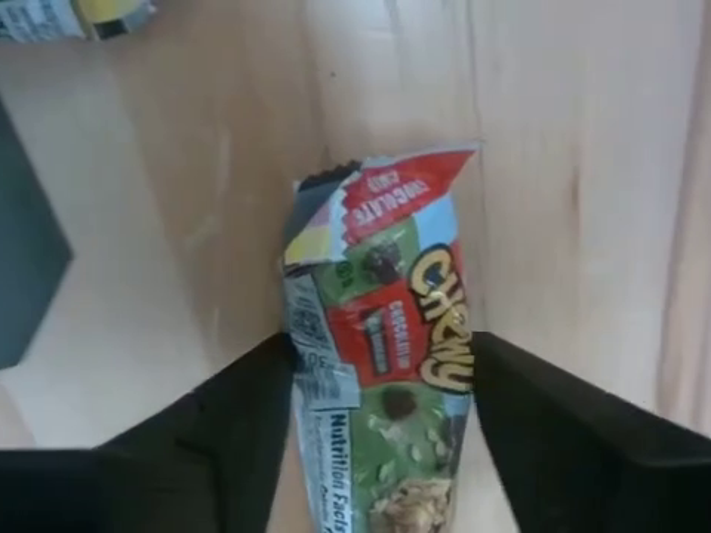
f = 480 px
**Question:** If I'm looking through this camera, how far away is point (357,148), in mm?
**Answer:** 95 mm.

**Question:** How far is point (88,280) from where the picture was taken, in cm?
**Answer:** 9.5 cm.

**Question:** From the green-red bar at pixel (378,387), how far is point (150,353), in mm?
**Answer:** 50 mm.

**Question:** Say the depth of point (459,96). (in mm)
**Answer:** 94 mm.

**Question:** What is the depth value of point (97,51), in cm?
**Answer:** 8.1 cm.

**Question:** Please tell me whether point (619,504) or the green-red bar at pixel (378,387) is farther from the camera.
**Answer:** The green-red bar at pixel (378,387).

